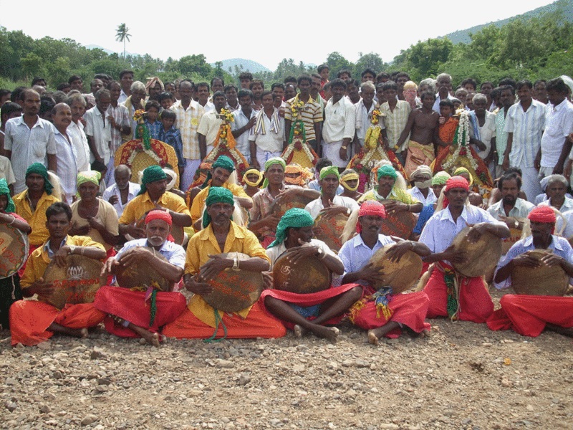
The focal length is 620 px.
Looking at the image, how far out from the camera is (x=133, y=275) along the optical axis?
542cm

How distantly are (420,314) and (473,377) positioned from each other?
2.81 feet

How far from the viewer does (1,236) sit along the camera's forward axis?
5.38 metres

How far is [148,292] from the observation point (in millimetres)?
5387

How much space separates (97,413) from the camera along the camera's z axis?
409 centimetres

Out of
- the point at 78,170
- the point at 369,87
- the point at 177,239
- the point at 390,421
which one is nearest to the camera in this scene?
the point at 390,421

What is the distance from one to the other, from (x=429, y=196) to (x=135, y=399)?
4.78 metres

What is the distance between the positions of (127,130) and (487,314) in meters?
6.18

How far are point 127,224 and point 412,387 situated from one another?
136 inches

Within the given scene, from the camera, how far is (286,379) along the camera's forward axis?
4605 millimetres

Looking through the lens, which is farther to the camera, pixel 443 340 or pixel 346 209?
pixel 346 209

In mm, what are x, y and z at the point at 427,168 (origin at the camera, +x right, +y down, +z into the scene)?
(1809, -594, 7945)

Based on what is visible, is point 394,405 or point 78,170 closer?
point 394,405

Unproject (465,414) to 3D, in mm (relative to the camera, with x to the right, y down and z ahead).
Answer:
(1195, 1334, 4133)

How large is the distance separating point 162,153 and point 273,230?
259 cm

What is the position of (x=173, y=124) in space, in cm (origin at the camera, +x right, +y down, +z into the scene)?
(-176, -142, 966)

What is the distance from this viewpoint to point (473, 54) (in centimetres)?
3162

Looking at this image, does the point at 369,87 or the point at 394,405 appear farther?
the point at 369,87

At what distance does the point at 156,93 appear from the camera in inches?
413

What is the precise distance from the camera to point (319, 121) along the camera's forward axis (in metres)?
9.83

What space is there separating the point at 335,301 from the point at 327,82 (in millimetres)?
6290

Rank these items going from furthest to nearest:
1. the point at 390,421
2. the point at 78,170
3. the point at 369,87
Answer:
the point at 369,87, the point at 78,170, the point at 390,421

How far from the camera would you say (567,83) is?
9.23 m
